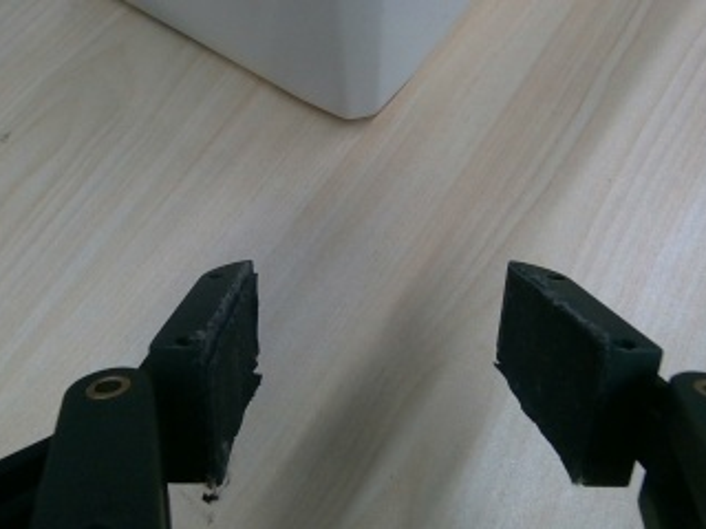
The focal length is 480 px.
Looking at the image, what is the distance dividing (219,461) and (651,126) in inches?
7.19

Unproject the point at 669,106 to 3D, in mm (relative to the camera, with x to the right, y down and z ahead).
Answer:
(116, -58, 178)

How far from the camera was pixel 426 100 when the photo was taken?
0.180 metres

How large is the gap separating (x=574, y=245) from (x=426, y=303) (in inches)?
2.11

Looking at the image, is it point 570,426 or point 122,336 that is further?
point 122,336

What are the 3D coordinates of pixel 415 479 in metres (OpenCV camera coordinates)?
(0.018, 0.063, 0.141)

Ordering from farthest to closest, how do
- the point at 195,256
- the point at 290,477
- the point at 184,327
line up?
1. the point at 195,256
2. the point at 290,477
3. the point at 184,327

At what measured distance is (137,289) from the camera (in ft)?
0.528

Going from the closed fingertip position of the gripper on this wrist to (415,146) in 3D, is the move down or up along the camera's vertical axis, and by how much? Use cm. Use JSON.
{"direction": "up", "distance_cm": 5.0}

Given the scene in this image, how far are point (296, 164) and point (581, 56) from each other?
0.117 meters

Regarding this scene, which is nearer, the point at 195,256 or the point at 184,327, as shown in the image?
the point at 184,327

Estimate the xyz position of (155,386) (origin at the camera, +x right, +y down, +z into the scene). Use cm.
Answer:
(-2.8, 1.7, 6.7)

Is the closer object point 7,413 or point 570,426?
point 570,426

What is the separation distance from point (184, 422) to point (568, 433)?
0.205ft

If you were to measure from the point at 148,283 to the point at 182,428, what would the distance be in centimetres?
10.4

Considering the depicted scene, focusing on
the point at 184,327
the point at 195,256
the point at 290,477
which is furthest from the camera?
the point at 195,256

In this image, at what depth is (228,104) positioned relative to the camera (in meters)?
0.182

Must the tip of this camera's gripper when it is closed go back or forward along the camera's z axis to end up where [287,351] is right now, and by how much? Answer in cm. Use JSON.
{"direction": "forward", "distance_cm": 3.9}

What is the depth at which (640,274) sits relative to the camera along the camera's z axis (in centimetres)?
15.9

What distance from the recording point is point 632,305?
156 mm

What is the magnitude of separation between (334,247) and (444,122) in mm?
63

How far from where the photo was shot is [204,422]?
6.9 cm

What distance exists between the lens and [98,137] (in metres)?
0.180

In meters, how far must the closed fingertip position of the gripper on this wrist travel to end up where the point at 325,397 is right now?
0.051

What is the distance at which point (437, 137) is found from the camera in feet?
0.574

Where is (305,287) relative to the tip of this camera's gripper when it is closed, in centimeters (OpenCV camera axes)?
(-2.2, 0.0, 4.6)

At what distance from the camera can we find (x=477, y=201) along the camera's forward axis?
0.167 m
